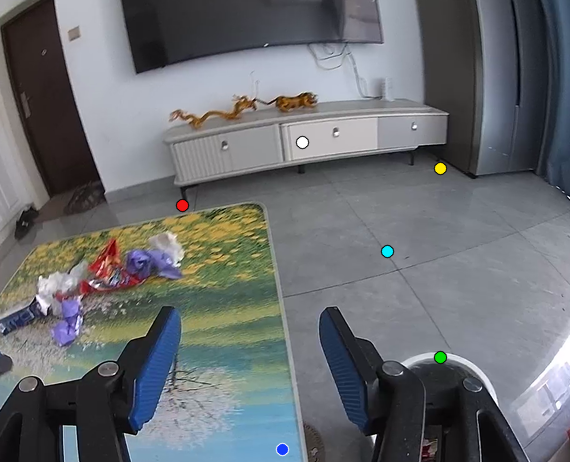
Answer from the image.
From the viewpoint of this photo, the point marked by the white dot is 62.7 in away.
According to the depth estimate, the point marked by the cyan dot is 44.4 in from the camera.
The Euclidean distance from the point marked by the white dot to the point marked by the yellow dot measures 39.3 in.
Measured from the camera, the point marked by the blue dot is 7.9 in away.
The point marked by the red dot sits 64.3 in from the camera.
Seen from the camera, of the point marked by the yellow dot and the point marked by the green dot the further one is the point marked by the yellow dot.
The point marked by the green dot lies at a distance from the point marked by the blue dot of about 15.0 in.
